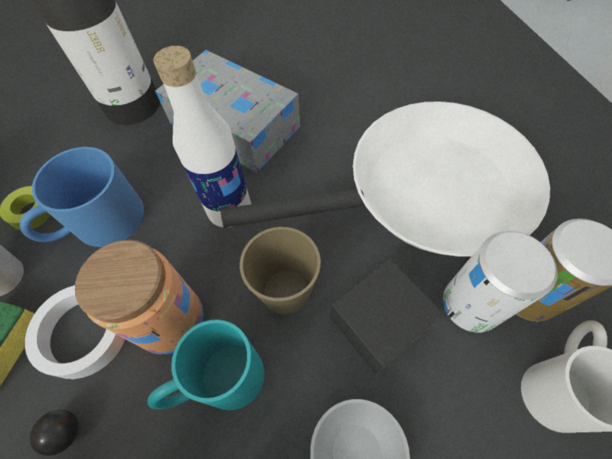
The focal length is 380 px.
1. The ball @ <53, 432> and the can @ <575, 267>: distance?
A. 19 inches
B. 37 inches
C. 10 inches
A
2. how far away is the cup @ <281, 268> from the spot at <228, 148>
A. 12 inches
B. 6 inches
C. 3 inches
D. 25 inches
B
3. How far does the spot at <228, 148> lie from the point of view of this shot?
A. 15 inches
B. 7 inches
A
4. Which lies at a shorter distance from the camera: the ball @ <53, 432> or the spot at <180, 38>?
A. the ball @ <53, 432>
B. the spot at <180, 38>
A
5. Distance of the can @ <575, 267> from the lens?
A. 28 inches
B. 6 inches
C. 58 inches
D. 13 inches
D
6. How far is the pan @ <433, 180> from the spot at <314, 245>?
A. 5 inches
B. 9 inches
C. 2 inches
D. 17 inches
B
7. Which is further off, the spot at <280, 398> or the pan @ <433, 180>?
A. the pan @ <433, 180>
B. the spot at <280, 398>
A
8. How long would a straight line from the spot at <180, 38> to the spot at <546, 425> be?
A. 31 inches
B. 17 inches
C. 9 inches
D. 5 inches
A
